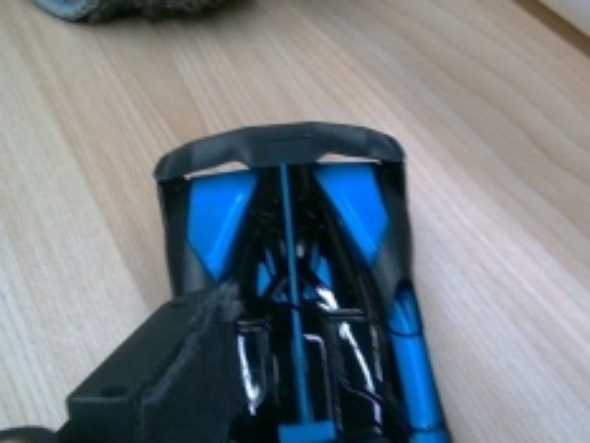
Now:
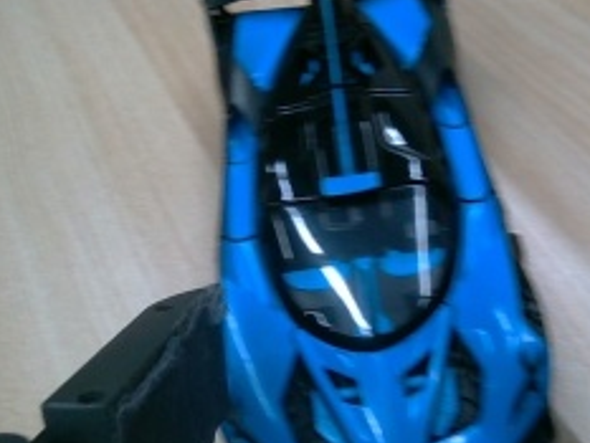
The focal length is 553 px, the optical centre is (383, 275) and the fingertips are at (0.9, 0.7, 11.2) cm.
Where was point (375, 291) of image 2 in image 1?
out of view
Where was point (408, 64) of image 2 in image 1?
[365, 259]
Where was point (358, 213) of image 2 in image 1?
out of view
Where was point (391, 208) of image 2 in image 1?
out of view
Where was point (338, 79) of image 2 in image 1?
[295, 298]
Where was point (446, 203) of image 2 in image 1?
[396, 432]
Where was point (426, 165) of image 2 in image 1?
[381, 405]
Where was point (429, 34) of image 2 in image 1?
[388, 232]
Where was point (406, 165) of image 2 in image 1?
[362, 406]
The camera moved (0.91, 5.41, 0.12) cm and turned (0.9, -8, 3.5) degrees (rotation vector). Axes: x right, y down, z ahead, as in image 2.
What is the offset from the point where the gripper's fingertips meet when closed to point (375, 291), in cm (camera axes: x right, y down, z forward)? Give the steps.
Same point in image 1: out of view, so can't triangulate
Depth by eye ≈ 11.4 cm
Right of the camera = (x − centre x) × depth / focal length = (375 − 383) × 11.4 / 553 = -0.2 cm
Down from the camera = (y − centre y) × depth / focal length = (291 − 275) × 11.4 / 553 = 0.3 cm
Offset = (right, down, depth) − fingertips = (-0.2, 0.3, 11.4) − (0.9, 0.7, 11.2) = (-1.1, -0.4, 0.2) cm
Between the fingers? yes
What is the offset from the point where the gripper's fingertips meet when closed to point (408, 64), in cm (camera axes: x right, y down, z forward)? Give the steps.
Same point in image 1: (365, 259)
Lens distortion: small
Without the rotation = (365, 259) rotated by (-0.9, 8, -3.5) degrees = (442, 266)
Shift in y = 266 − 64 = 202 px
Pixels from centre = 266 − 275 = -9 px
Depth = (focal length × move down − pixels from centre × move ahead) / shift = (553 × 5.41 − (-9) × 0.12) / 202 = (2991.73 − (-1.08)) / 202 = 2992.81 / 202 = 14.8 cm
Right of the camera = (x − centre x) × depth / focal length = (408 − 383) × 14.8 / 553 = 0.7 cm
Down from the camera = (y − centre y) × depth / focal length = (64 − 275) × 14.8 / 553 = -5.6 cm
Offset = (right, down, depth) − fingertips = (0.7, -5.6, 14.8) − (0.9, 0.7, 11.2) = (-0.2, -6.3, 3.6) cm
Between the fingers? no
